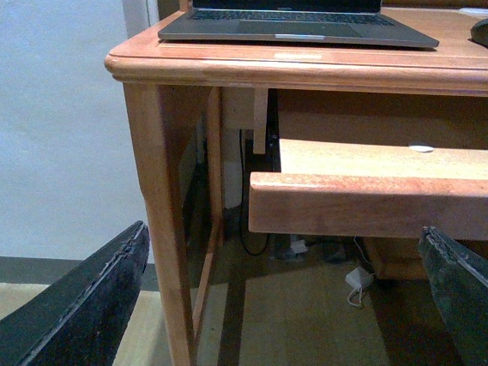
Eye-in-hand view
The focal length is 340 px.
What's the lateral misalignment of the desk leg located at (164, 212) relative to the jaws? Answer in m.
=> left 0.12
What's the distance to the desk leg located at (164, 212) from the camera position? Answer in m. Just the number.
=> 0.42
